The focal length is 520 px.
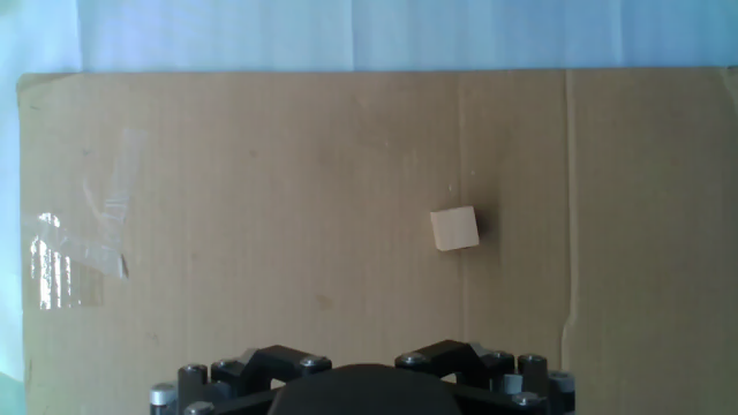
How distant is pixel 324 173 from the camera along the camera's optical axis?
0.418 meters

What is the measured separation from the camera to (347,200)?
418mm

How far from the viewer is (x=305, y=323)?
1.369ft

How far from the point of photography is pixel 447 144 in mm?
421

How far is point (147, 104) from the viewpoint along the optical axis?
41.7 cm

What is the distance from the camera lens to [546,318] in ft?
1.382

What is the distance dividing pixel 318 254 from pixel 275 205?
52mm

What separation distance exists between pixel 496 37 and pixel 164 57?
0.270 meters

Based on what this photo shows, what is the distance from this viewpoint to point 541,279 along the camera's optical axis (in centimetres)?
42.1

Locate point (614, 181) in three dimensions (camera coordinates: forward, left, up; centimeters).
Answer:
(42.3, -19.5, 1.7)

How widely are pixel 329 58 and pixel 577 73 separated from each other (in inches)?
7.93

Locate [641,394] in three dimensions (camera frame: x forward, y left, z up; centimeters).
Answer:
(42.3, -21.8, -15.5)

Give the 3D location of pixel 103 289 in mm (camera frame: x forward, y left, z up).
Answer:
(415, 214, -69)

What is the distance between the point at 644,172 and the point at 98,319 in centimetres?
45.3

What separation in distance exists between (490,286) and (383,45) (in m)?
0.214

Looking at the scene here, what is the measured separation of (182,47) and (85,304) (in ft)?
0.719

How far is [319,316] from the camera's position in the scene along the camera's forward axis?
1.370 feet

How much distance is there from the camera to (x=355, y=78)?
420 mm
